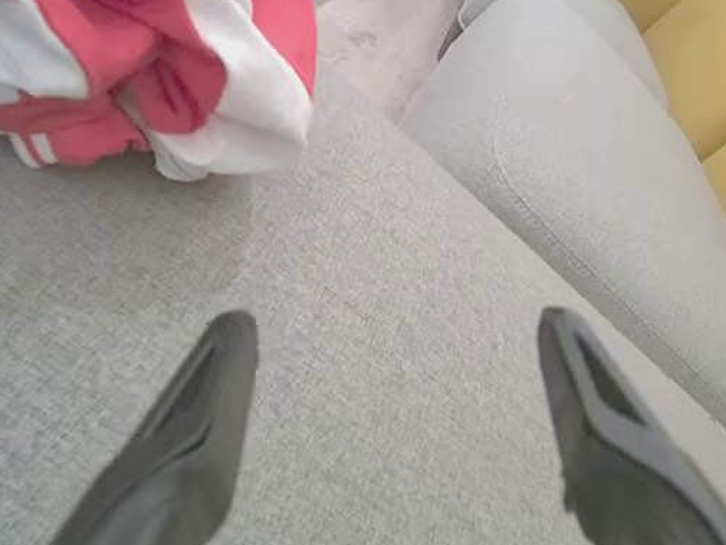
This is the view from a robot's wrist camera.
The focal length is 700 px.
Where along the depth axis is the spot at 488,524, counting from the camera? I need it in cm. Maybe 23.7 cm.
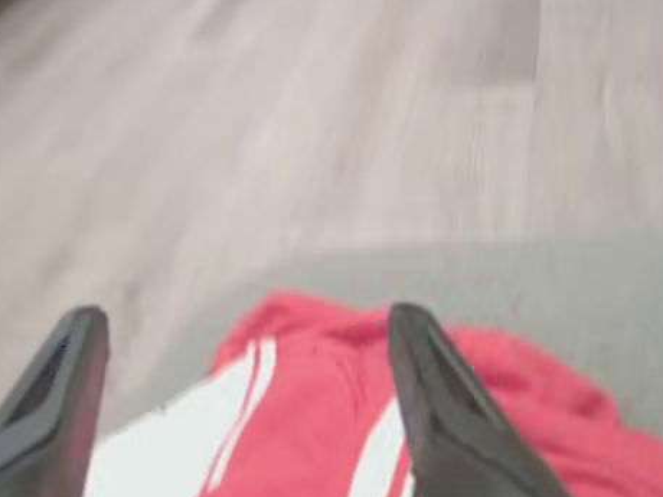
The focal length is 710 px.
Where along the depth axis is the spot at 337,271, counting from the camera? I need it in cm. Maybe 35.4 cm.
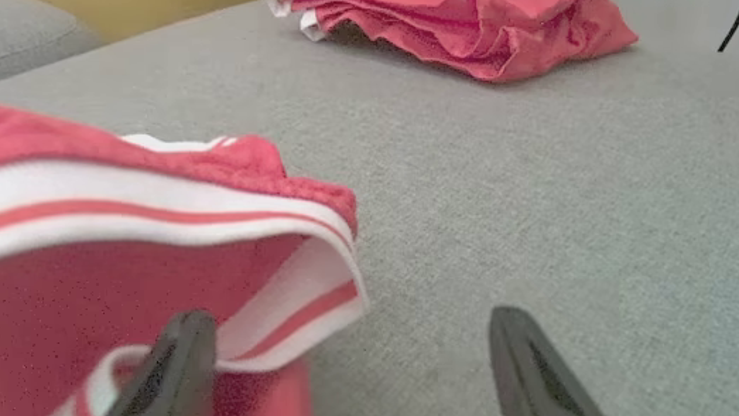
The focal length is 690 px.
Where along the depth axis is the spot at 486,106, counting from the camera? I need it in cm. Maybe 33.4 cm.
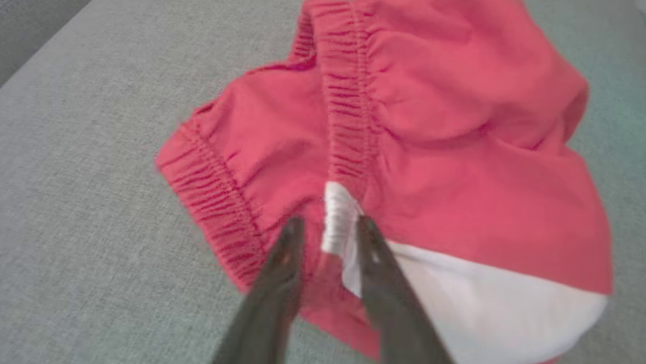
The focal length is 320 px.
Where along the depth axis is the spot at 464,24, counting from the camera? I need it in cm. Maybe 13.0 cm.
